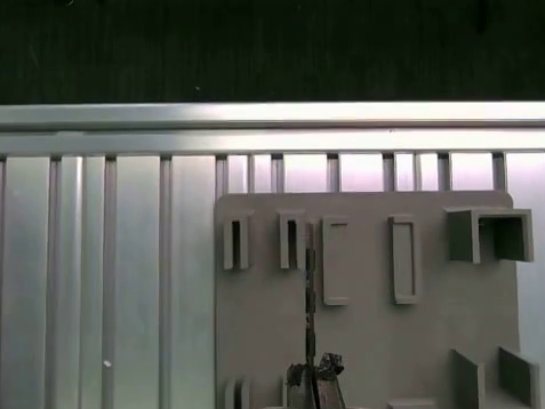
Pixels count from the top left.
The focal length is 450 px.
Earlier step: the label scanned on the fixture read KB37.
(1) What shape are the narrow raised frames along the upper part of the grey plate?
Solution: Tall, thin rectangles
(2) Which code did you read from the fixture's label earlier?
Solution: KB37
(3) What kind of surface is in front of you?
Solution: A silvery metal surface with grooves
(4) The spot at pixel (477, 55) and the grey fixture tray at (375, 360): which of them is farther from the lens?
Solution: the spot at pixel (477, 55)
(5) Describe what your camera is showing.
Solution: A grey plate with raised slots and holders sits on a grooved silvery metal surface, with a dark area beyond it and a thin dark tool-like part reaching in from the bottom.
